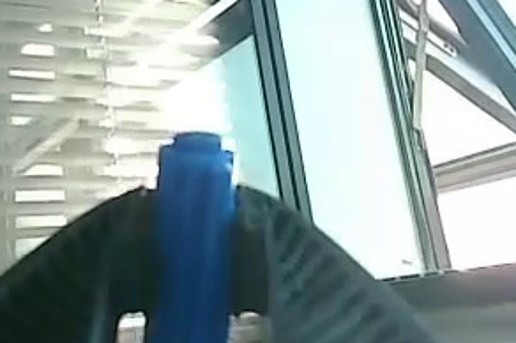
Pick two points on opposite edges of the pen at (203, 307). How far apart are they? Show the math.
Physical size ≈ 1.2 cm
Edges: (154, 304), (232, 310)
Size in pixels = √((232 - 154)² + (310 - 304)²) = 78 px
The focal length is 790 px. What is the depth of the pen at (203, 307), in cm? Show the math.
Distance from the camera = focal length × physical size / size in pixels = 790 × 1.2 / 78 = 12.2 cm
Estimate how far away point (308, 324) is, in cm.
9.7
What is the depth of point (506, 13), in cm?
100.3
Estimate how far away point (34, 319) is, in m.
0.10
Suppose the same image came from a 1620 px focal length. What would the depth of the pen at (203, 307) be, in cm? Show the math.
Distance from the camera = focal length × physical size / size in pixels = 1620 × 1.2 / 78 = 24.9 cm
